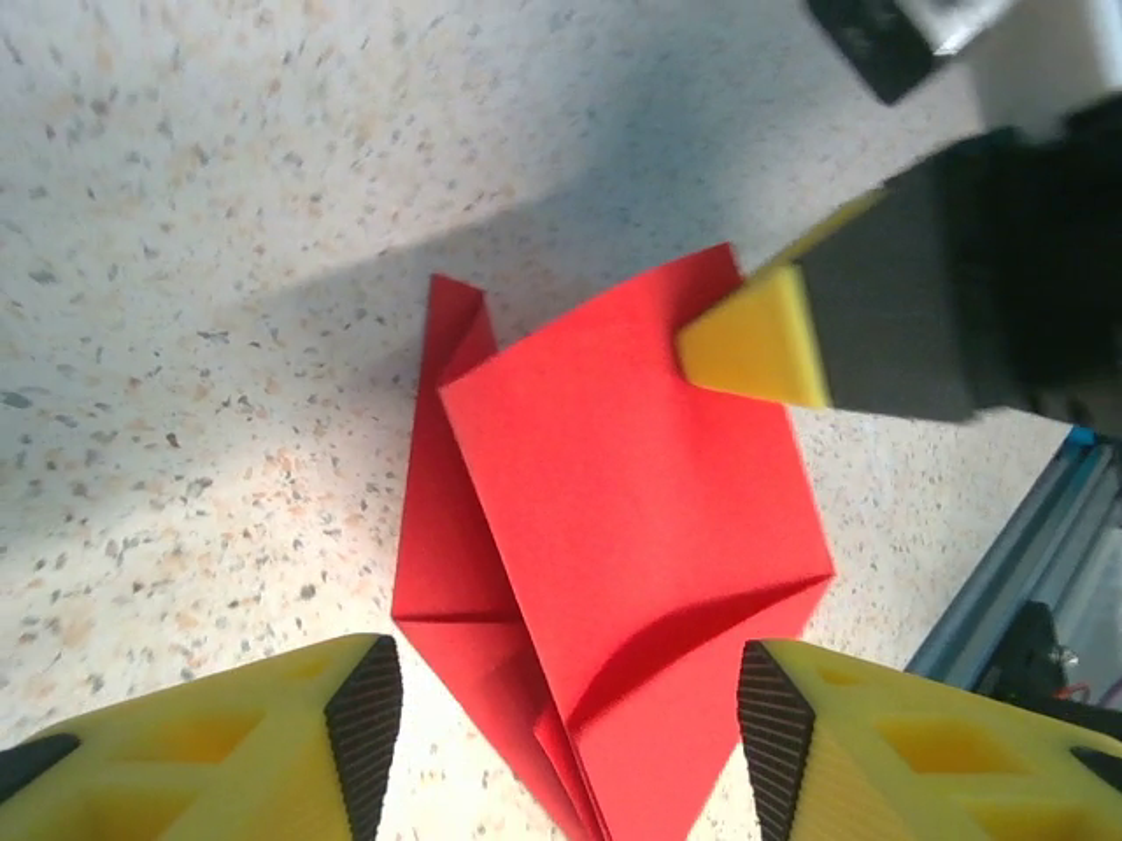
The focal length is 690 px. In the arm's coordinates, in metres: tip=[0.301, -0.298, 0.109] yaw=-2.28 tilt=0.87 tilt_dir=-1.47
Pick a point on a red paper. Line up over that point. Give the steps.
Red paper: pixel (609, 524)
Where the gripper would land: (321, 592)
Error right in the image: about 0.058 m
Error up in the image: about 0.017 m
Image right, in the arm's axes = (cos(yaw), sin(yaw)) = (cos(-2.28), sin(-2.28)) = (-0.651, -0.759)
Image up, in the arm's axes = (-sin(yaw), cos(yaw)) = (0.759, -0.651)
Move = error right * image right + error up * image up = 0.058 * (-0.651, -0.759) + 0.017 * (0.759, -0.651) = (-0.025, -0.055) m
Target = tip + move = (0.301, -0.298) + (-0.025, -0.055) = (0.276, -0.353) m
Distance to move = sqrt((-0.025)^2 + (-0.055)^2) = 0.060 m
Lined up before the move (within 0.02 m)? 0.060 >= 0.02, so no
